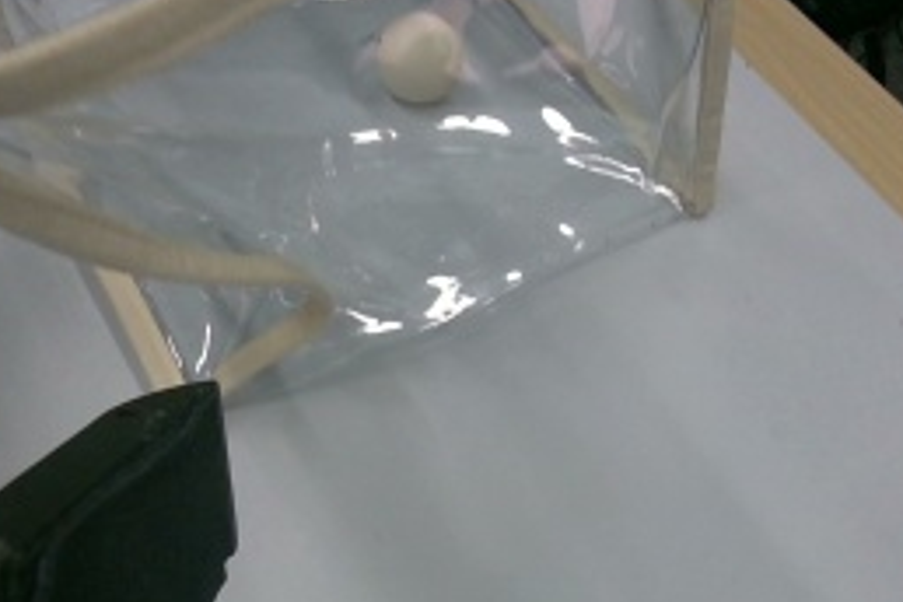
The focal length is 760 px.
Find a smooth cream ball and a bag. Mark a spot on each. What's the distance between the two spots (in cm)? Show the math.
Smooth cream ball: at (421, 47), depth ~ 37.1 cm
Bag: at (337, 134), depth ~ 34.4 cm
Difference in the image plane ~ 6.1 cm
Depth difference = 37.1 - 34.4 = 2.7 cm
Distance = sqrt(difference in the image plane**2 + depth difference**2) = sqrt(6.1**2 + 2.7**2) = 6.7 cm
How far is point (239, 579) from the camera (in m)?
0.24
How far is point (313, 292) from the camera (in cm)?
23.5
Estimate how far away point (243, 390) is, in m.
0.28
